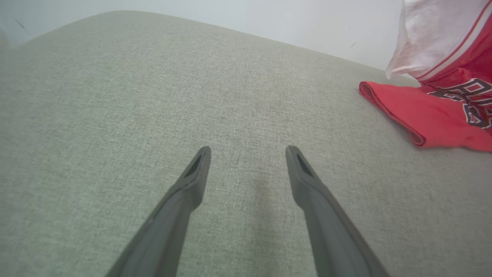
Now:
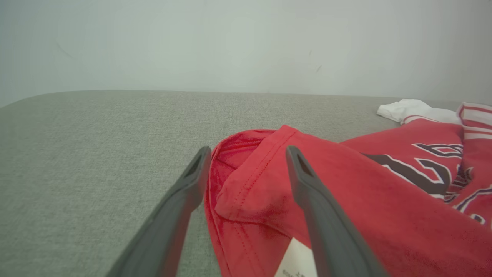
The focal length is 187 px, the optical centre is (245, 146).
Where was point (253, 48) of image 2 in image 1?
[304, 14]
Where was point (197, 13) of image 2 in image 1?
out of view
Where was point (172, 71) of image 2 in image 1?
[230, 21]
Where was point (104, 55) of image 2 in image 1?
out of view
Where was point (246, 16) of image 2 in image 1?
out of view
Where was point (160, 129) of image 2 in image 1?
[239, 45]
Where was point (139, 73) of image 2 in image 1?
[202, 17]
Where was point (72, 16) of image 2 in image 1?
out of view
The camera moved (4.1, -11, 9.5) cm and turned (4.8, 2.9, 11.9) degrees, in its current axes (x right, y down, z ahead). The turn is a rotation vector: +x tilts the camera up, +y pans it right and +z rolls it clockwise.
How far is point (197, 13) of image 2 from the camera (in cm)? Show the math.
In image 1: out of view, so can't triangulate
Estimated depth: about 38.5 cm
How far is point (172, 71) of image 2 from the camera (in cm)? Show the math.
In image 1: (230, 21)
Lens distortion: small
Corrected for the turn = (230, 21) rotated by (-4.8, -2.9, -11.9) degrees = (199, 48)
Disparity in x = 199 - 172 = 27 px
Pixels from centre = 199 - 245 = -46 px
Depth = (focal length * move right - pixels from centre * move ahead) / disparity = (187 * 4.1 - (-46) * 9.5) / 27 = (766.7 - (-437)) / 27 = 1203.7 / 27 = 44.6 cm
